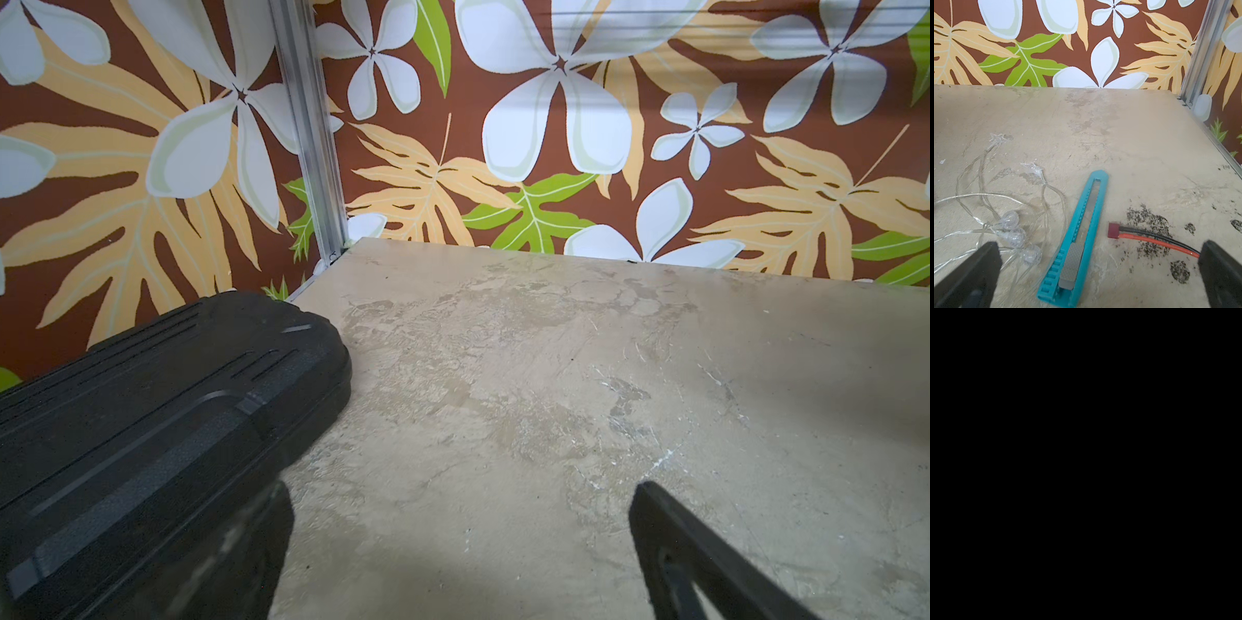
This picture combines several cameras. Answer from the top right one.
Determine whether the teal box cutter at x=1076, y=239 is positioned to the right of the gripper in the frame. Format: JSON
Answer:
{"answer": false}
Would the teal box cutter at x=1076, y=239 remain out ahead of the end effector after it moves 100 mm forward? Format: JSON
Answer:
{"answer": false}
